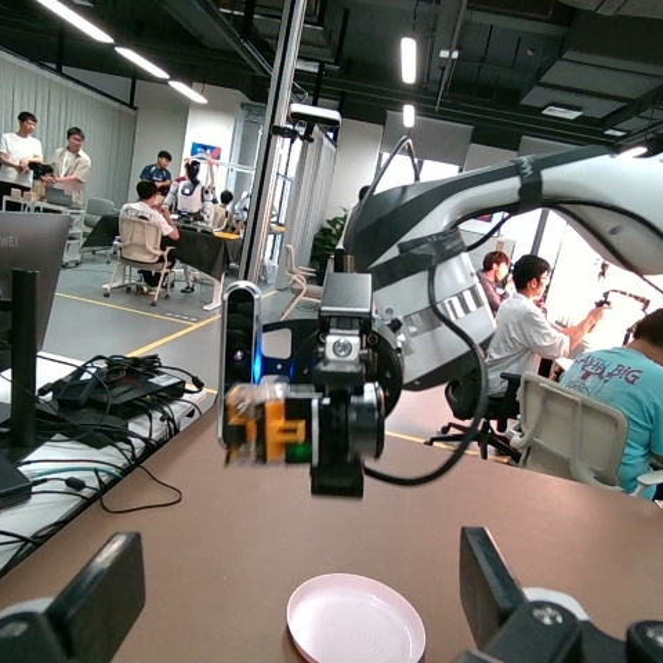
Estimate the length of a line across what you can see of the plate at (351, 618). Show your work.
Actual size: about 18.3 cm
Edge pixels: (287, 618), (419, 618)
Apparent size = 419 - 287 = 132 px
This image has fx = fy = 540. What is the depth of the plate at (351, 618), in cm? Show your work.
Depth = focal length * actual size / apparent size = 540 * 18.3 / 132 = 74.9 cm
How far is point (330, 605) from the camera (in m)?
0.75
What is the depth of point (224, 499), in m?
0.99
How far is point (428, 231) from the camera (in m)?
0.46
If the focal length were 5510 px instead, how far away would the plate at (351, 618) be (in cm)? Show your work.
Depth = focal length * actual size / apparent size = 5510 * 18.3 / 132 = 763.9 cm
